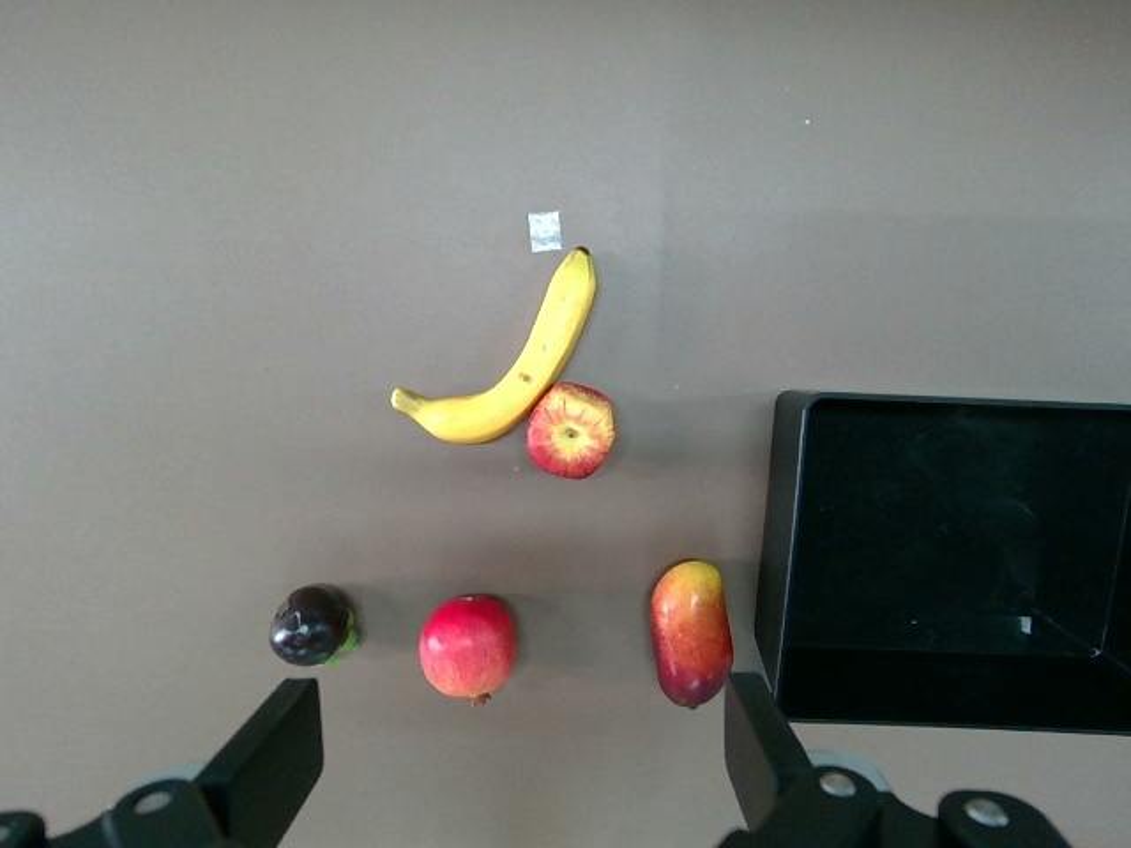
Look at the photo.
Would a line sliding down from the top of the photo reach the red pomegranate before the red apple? No
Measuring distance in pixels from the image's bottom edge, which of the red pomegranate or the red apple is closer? The red pomegranate
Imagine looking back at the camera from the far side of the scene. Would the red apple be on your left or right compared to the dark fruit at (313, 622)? Left
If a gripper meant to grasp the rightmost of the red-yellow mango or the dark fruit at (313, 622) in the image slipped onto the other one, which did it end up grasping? The dark fruit
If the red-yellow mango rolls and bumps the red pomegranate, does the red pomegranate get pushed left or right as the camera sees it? Left
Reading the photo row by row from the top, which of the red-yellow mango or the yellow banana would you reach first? The yellow banana
